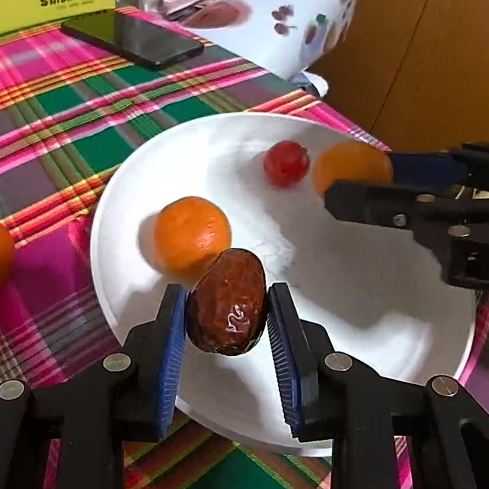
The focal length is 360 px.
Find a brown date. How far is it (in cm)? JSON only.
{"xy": [224, 318], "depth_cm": 10.5}
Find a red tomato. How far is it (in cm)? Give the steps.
Location: (285, 159)
Endpoints: (286, 140), (286, 187)
Apparent span = 187 - 140 = 47 px
Real span: about 2.8 cm
Depth = focal length * real span / apparent span = 360 * 2.8 / 47 = 21.4 cm
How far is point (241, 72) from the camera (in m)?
0.319
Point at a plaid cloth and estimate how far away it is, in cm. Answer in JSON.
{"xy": [18, 128], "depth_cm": 21.8}
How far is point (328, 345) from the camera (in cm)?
8.7
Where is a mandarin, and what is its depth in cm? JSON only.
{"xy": [352, 159], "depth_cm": 15.7}
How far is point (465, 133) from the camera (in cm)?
75.2
